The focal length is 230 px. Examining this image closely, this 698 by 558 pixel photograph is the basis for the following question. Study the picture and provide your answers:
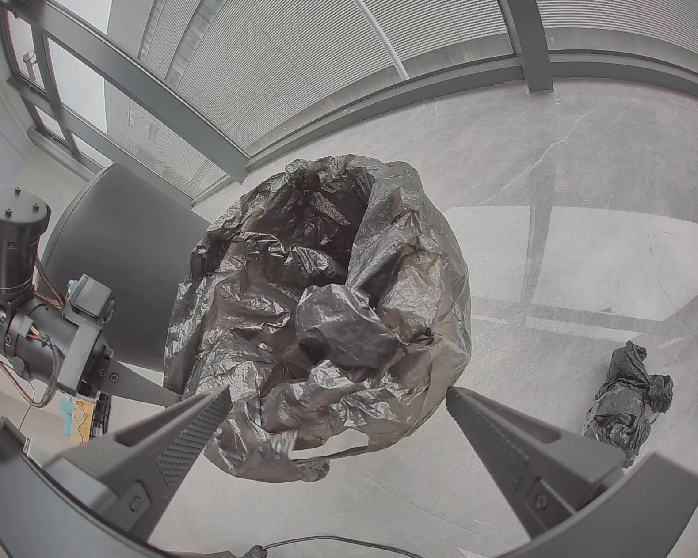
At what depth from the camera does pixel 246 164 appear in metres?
1.239

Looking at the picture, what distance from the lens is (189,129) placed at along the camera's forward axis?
92.9 cm

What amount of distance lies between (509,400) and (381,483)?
20.1 cm

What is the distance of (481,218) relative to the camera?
339 mm

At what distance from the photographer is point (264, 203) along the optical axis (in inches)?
8.08

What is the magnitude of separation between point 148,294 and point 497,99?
818 millimetres

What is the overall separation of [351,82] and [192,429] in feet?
3.219

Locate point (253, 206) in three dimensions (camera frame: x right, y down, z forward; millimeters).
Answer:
(-94, -72, 207)

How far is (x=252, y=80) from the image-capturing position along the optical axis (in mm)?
716

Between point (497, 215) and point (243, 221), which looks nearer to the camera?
point (243, 221)

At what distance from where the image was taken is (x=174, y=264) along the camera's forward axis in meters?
0.280

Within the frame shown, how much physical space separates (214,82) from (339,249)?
116.7cm

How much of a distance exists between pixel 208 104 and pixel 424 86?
41.32 inches

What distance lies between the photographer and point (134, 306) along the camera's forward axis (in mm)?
234

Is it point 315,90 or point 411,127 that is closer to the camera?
point 411,127

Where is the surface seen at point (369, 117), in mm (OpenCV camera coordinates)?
(82, -581, 715)

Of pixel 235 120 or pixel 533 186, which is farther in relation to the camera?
pixel 235 120

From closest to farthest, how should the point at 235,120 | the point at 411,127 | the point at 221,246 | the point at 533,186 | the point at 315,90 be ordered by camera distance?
the point at 221,246, the point at 533,186, the point at 411,127, the point at 315,90, the point at 235,120

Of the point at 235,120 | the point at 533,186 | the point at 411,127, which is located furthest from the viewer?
the point at 235,120

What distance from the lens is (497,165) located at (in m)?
0.356

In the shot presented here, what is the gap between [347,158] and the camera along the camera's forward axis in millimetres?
170

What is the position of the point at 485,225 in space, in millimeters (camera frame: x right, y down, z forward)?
(220, -85, 331)

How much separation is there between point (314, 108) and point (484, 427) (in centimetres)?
110.2
